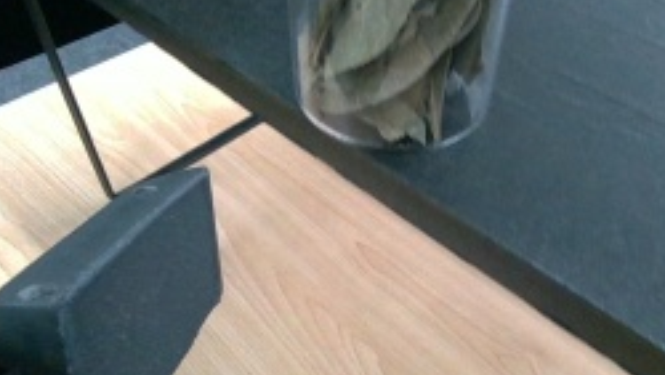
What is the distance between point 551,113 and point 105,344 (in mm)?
155

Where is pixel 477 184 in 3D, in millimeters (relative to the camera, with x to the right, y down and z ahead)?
(42, -1, 163)

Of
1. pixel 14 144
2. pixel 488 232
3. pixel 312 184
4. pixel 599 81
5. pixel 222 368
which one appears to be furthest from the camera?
pixel 14 144

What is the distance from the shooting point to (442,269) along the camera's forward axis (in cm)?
40.2

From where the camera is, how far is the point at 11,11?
4.187ft

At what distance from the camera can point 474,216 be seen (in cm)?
15.4

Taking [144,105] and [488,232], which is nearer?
[488,232]

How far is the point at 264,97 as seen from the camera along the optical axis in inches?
7.75

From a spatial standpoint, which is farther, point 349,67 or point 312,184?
point 312,184

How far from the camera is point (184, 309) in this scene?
0.090m

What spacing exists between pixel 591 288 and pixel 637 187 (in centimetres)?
4.2

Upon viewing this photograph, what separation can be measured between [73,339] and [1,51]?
1444 mm

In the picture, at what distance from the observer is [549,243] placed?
5.79 inches

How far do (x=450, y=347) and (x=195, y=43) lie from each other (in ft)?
0.803

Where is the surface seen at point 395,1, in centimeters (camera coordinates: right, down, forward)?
(1.6, -4.7, 14.3)

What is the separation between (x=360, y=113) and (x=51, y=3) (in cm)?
132.6

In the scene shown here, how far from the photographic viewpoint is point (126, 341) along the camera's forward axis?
0.246 ft

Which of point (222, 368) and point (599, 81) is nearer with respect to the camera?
point (599, 81)

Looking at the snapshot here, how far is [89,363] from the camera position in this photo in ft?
0.223

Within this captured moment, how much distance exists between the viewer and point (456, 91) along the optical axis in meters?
0.162

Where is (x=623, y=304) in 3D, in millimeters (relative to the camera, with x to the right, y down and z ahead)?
(71, 29, 133)

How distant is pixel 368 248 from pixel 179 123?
0.682ft

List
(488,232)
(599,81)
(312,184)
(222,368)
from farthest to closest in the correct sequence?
(312,184) > (222,368) > (599,81) > (488,232)
